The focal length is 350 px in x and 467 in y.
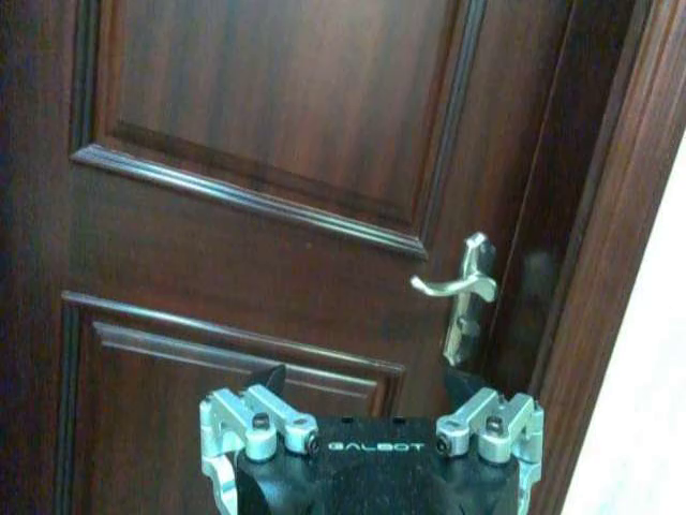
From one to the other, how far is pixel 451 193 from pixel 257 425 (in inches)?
15.76

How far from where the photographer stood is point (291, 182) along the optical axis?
1.480ft

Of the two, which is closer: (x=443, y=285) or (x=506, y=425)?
(x=506, y=425)

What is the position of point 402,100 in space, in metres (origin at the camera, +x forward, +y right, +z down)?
(0.448, 0.070, -0.156)

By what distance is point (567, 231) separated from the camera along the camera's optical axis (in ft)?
1.35

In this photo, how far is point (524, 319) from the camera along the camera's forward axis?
45.7 cm

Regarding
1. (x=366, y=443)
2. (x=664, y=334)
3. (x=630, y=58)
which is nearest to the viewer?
(x=366, y=443)

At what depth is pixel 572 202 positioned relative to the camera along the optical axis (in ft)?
1.34

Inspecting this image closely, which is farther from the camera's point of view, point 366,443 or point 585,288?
point 585,288

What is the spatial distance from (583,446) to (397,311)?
28.3cm

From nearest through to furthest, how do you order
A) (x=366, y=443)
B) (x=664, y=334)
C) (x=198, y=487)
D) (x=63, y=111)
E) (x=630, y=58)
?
(x=366, y=443)
(x=630, y=58)
(x=63, y=111)
(x=664, y=334)
(x=198, y=487)

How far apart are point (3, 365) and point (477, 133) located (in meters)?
0.66

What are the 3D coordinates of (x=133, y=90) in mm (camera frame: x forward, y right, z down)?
(410, -254, -152)

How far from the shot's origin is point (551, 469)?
42.7 centimetres

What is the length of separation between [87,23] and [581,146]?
1.896ft

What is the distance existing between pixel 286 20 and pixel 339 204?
0.18 meters

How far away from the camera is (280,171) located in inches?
17.60

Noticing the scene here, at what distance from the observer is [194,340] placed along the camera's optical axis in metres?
0.47

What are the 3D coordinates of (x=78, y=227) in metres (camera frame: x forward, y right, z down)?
(0.429, -0.334, -0.032)

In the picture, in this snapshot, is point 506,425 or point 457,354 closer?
point 506,425

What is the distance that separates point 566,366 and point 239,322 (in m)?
0.41

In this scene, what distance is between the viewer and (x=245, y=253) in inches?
18.08

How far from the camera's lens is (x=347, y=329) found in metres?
0.50
